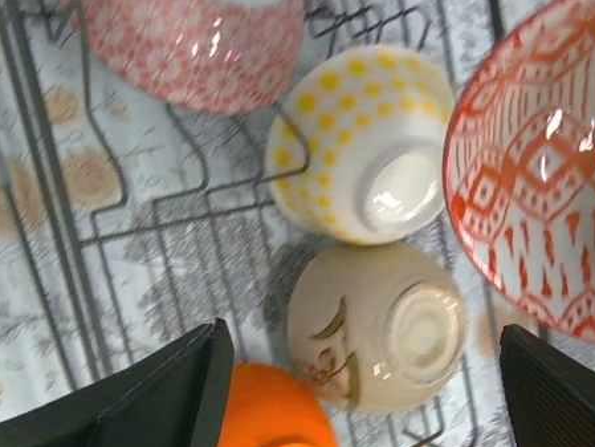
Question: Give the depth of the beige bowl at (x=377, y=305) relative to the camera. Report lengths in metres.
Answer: 0.315m.

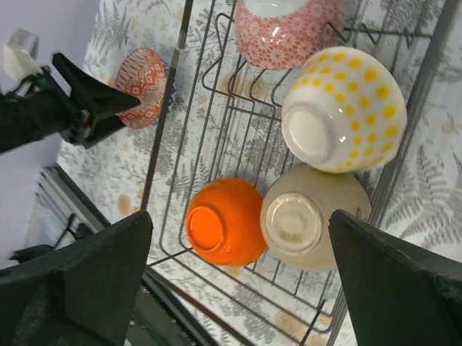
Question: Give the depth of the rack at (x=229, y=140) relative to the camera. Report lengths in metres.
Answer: 0.440m.

